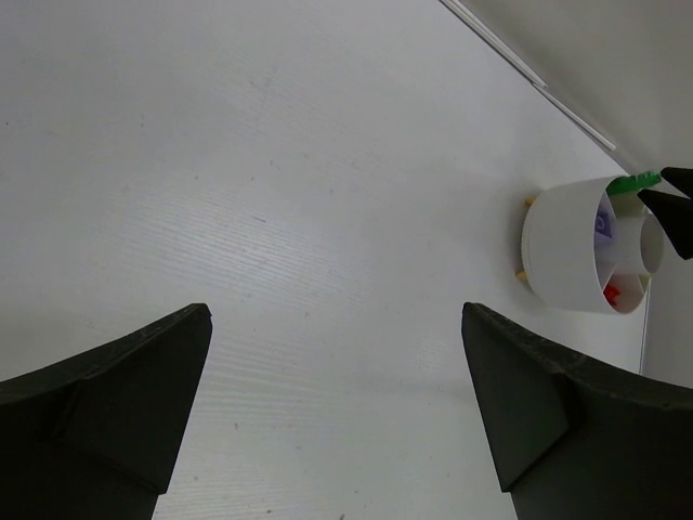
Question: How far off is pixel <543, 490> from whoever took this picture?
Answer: roughly 8.8 centimeters

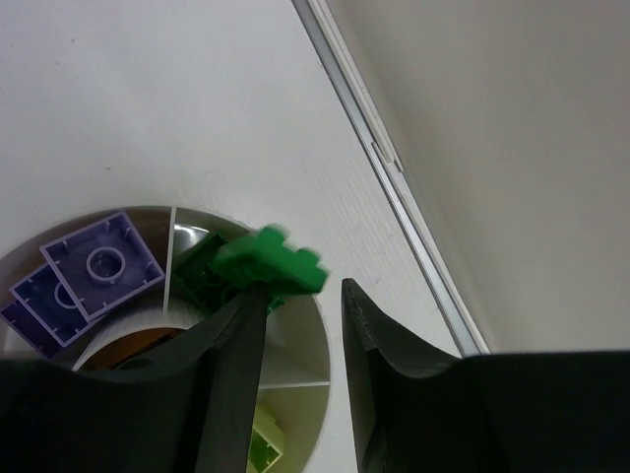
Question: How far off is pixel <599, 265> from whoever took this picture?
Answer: roughly 22.1 centimeters

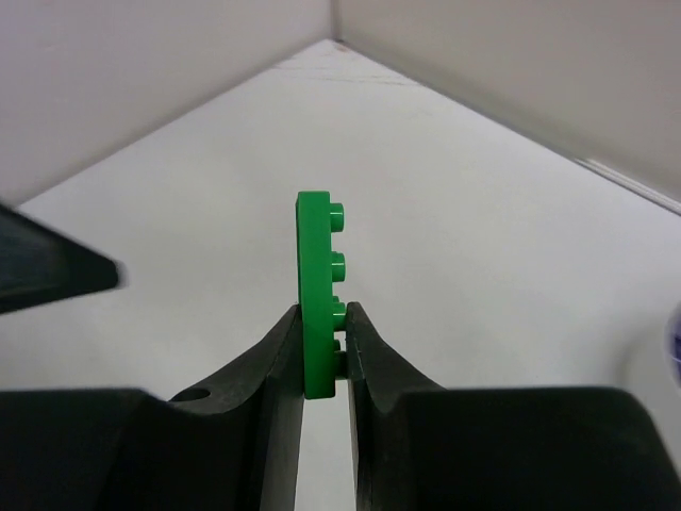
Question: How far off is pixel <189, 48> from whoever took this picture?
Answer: roughly 66.1 centimeters

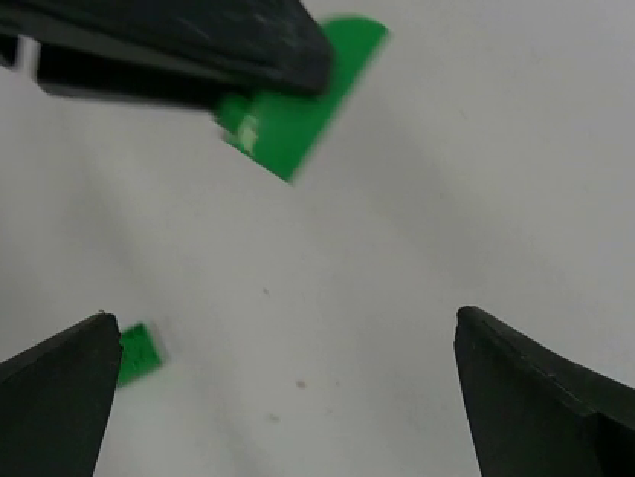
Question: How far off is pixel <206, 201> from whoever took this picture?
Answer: roughly 45.4 centimeters

